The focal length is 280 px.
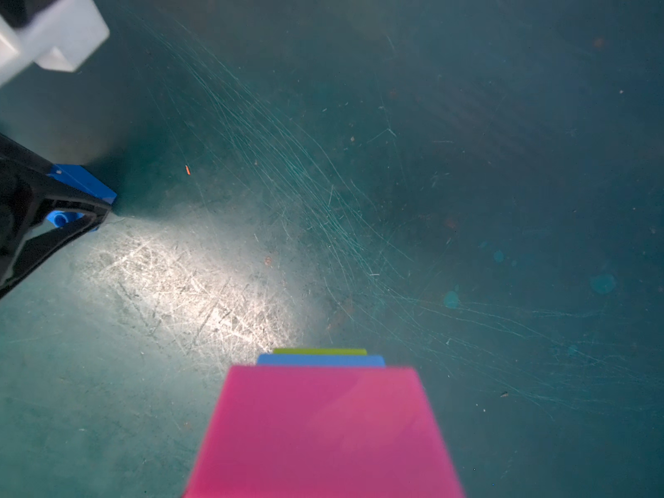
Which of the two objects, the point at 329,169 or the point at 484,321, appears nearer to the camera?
the point at 329,169

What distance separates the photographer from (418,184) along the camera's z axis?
20.4cm

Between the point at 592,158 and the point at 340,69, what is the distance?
0.623 feet

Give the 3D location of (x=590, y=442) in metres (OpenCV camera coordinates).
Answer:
(0.219, 0.154, 0.261)

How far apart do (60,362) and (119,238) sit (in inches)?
4.15

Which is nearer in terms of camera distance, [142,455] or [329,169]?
[329,169]

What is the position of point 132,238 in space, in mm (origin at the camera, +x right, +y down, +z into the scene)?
(-143, -8, 189)

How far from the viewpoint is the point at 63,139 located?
0.17 m

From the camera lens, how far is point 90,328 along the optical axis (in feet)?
0.65

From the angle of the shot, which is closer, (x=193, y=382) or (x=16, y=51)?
(x=16, y=51)

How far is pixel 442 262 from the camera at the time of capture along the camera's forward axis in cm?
21.7

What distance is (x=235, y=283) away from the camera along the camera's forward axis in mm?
203

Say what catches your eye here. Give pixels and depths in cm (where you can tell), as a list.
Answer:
- pink brick (324, 430): 5.3 cm
- lime green brick (320, 351)

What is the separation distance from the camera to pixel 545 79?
200 mm

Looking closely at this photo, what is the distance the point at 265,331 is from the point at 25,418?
202 mm

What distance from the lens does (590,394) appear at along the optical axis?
9.90 inches

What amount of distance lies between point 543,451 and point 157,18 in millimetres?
427

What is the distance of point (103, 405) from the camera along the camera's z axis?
0.688 ft
